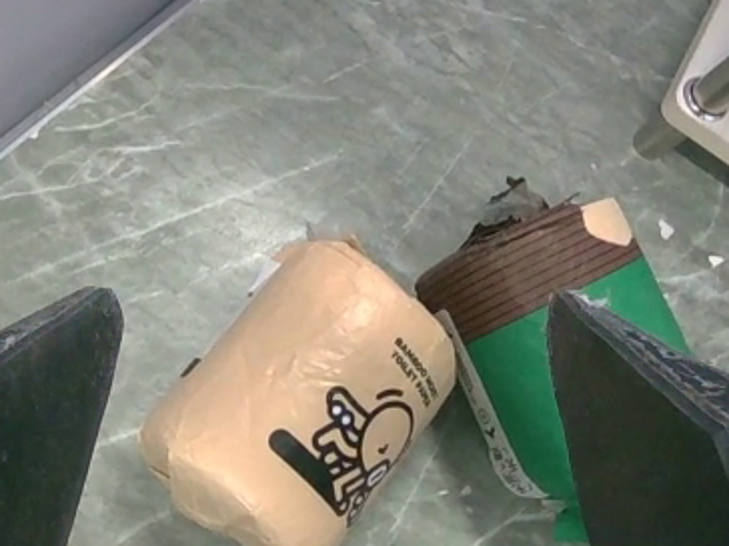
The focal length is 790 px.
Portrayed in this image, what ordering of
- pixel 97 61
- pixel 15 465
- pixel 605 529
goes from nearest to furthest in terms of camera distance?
pixel 15 465, pixel 605 529, pixel 97 61

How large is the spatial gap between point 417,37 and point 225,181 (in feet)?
0.550

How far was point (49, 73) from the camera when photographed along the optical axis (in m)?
0.435

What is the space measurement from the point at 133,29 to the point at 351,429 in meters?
0.286

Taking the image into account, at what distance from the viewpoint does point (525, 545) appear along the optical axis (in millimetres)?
437

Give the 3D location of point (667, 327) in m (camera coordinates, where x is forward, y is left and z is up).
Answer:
(0.387, -0.149, -0.026)

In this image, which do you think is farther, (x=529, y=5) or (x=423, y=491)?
(x=529, y=5)

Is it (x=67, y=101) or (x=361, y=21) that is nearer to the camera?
(x=67, y=101)

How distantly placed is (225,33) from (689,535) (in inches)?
17.37

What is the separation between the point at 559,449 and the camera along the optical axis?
367 millimetres

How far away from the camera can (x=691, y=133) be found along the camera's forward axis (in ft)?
1.573

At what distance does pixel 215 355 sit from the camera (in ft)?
1.118

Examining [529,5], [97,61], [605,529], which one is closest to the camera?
[605,529]

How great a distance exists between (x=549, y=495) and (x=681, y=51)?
36.0 centimetres

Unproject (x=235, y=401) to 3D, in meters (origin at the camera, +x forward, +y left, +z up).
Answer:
(0.320, 0.052, -0.051)

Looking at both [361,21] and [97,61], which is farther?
[361,21]

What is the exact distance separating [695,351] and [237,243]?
29.4 centimetres

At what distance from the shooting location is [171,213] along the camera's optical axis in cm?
43.9

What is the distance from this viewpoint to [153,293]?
424mm

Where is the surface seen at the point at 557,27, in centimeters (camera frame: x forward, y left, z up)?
(54.6, -13.8, 17.5)

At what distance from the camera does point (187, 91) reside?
1.515 ft

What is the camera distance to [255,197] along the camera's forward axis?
0.454 m

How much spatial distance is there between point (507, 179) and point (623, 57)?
148 millimetres
